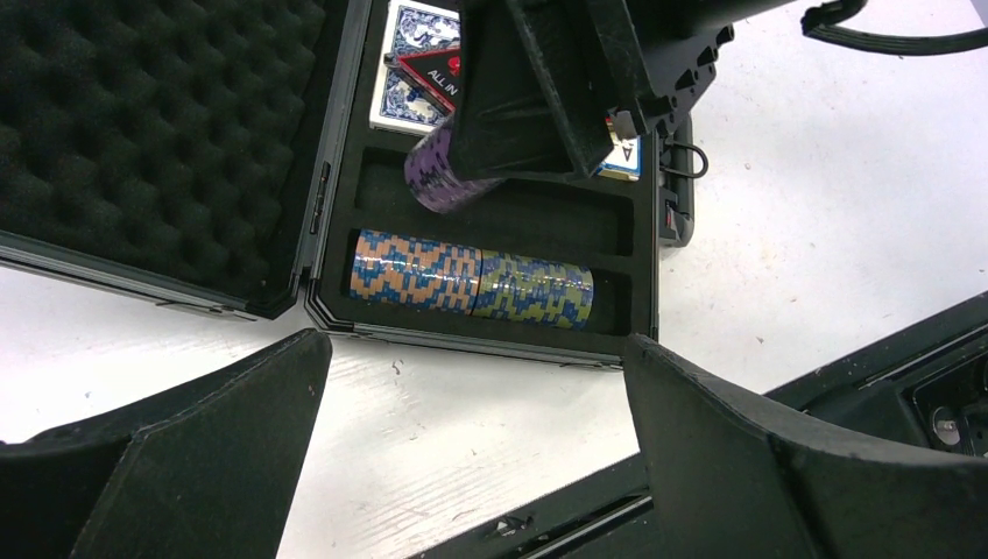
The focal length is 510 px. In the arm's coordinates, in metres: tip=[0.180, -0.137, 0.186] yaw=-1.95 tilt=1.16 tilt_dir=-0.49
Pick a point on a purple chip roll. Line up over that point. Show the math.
Purple chip roll: pixel (444, 192)
Going straight down, the gripper lands at: (410, 383)
Gap right in the image ~ 0.001 m
Gap up in the image ~ 0.082 m
Image right, in the arm's axes = (cos(yaw), sin(yaw)) = (cos(-1.95), sin(-1.95)) = (-0.370, -0.929)
Image up, in the arm's axes = (-sin(yaw), cos(yaw)) = (0.929, -0.370)
Move = gap right * image right + gap up * image up = 0.001 * (-0.370, -0.929) + 0.082 * (0.929, -0.370) = (0.076, -0.031) m
Goal = tip + move = (0.180, -0.137) + (0.076, -0.031) = (0.256, -0.168) m
Length of the move = sqrt(0.076**2 + (-0.031)**2) = 0.082 m
Lined up before moving (within 0.02 m)? 0.082 >= 0.02, so no
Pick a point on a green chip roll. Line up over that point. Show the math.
Green chip roll: pixel (536, 291)
Going straight down, the gripper lands at: (410, 383)
Gap right in the image ~ 0.061 m
Gap up in the image ~ 0.048 m
Image right, in the arm's axes = (cos(yaw), sin(yaw)) = (cos(-1.95), sin(-1.95)) = (-0.370, -0.929)
Image up, in the arm's axes = (-sin(yaw), cos(yaw)) = (0.929, -0.370)
Move = gap right * image right + gap up * image up = 0.061 * (-0.370, -0.929) + 0.048 * (0.929, -0.370) = (0.022, -0.074) m
Goal = tip + move = (0.180, -0.137) + (0.022, -0.074) = (0.202, -0.211) m
Length of the move = sqrt(0.022**2 + (-0.074)**2) = 0.077 m
Lined up before moving (within 0.02 m)? 0.077 >= 0.02, so no
